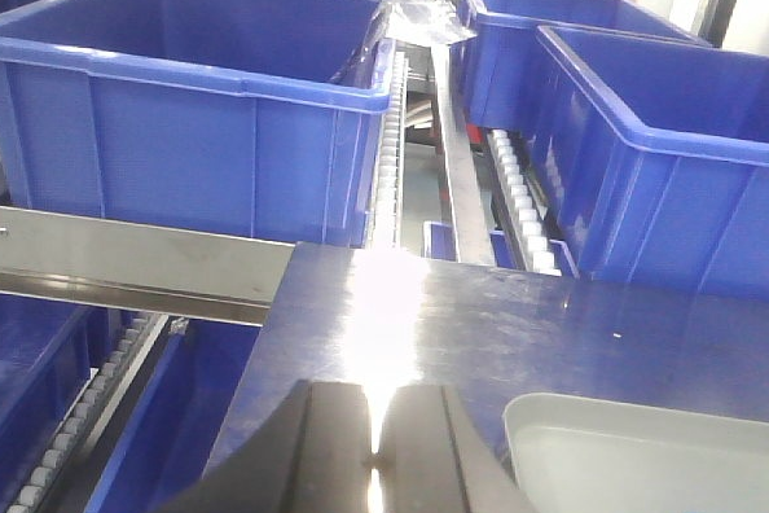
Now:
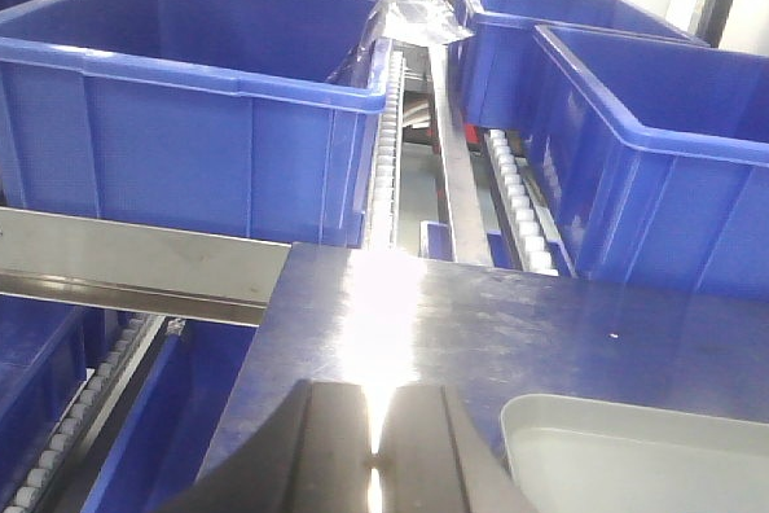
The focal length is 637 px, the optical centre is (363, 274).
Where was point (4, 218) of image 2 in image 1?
[9, 217]
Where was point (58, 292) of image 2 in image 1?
[62, 291]
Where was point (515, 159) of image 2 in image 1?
[518, 160]
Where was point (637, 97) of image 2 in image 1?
[640, 98]
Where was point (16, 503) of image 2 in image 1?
[19, 501]
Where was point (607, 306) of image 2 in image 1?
[610, 306]
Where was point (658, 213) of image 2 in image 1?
[661, 213]
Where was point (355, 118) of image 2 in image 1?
[358, 118]
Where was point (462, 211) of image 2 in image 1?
[465, 211]
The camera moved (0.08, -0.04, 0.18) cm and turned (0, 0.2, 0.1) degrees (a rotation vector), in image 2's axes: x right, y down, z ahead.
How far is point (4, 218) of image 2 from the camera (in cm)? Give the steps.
Match in image 1: (9, 217)
Lens distortion: small
Corrected for the turn = (9, 217) rotated by (0, -0.2, -0.1) degrees = (6, 218)
Shift in x = 6 - 4 = 2 px, too small to triangulate
Estimated depth ≈ 58.7 cm
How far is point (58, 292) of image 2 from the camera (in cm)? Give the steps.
Match in image 1: (62, 291)
Lens distortion: small
Corrected for the turn = (62, 291) rotated by (0, -0.2, -0.1) degrees = (59, 292)
Shift in x = 59 - 58 = 1 px, too small to triangulate
Estimated depth ≈ 62.8 cm
